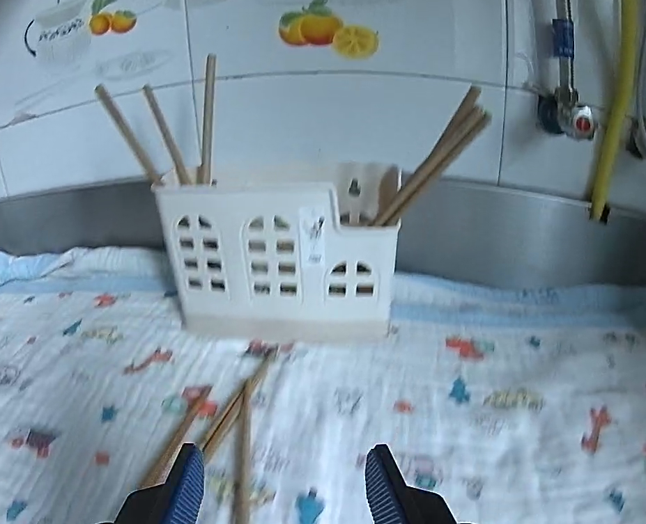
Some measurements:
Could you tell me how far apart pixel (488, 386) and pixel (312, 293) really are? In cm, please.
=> approx. 16.2 cm
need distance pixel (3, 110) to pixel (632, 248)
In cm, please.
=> approx. 83.3 cm
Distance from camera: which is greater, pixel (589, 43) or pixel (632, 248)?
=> pixel (632, 248)
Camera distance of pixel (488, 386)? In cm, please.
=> approx. 31.6 cm
